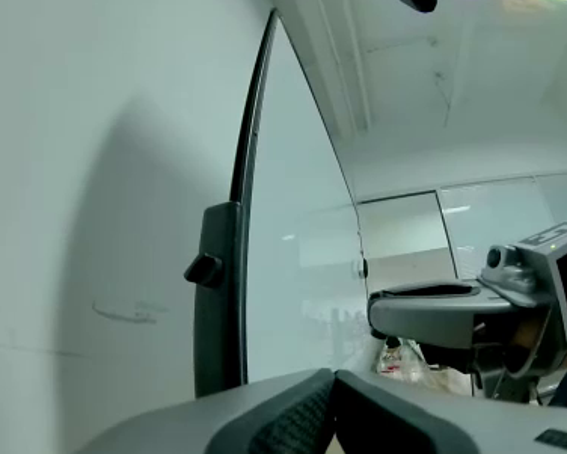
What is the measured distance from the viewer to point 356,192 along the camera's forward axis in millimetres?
2747

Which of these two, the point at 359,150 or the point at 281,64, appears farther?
the point at 359,150

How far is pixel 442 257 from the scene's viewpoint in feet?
6.744

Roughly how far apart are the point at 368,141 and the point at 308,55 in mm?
1364

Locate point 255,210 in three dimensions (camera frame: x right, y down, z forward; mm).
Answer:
(-29, -18, 244)

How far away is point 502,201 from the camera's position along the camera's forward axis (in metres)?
1.828

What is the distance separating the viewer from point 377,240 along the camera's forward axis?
2.475m

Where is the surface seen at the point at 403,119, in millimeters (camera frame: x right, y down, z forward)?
(1619, -1578, 2818)

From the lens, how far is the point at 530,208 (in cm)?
164.3

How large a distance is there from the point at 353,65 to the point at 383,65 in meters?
0.384

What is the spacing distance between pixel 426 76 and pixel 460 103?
2.369 feet

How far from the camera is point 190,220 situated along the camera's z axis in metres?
0.570

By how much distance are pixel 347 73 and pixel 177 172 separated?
8.490ft

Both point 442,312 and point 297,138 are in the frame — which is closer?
point 442,312

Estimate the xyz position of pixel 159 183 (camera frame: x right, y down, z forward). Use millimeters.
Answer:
(-281, -101, 503)

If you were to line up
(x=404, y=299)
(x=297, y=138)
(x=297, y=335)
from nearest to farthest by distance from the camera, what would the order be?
1. (x=404, y=299)
2. (x=297, y=335)
3. (x=297, y=138)

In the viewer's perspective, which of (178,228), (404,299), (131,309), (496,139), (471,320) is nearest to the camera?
(471,320)

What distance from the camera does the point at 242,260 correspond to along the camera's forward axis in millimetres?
182

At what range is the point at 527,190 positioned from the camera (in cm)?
171.9

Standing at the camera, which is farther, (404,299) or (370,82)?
(370,82)

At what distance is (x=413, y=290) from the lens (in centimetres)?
17.1

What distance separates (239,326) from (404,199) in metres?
2.766

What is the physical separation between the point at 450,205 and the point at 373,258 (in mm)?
1080
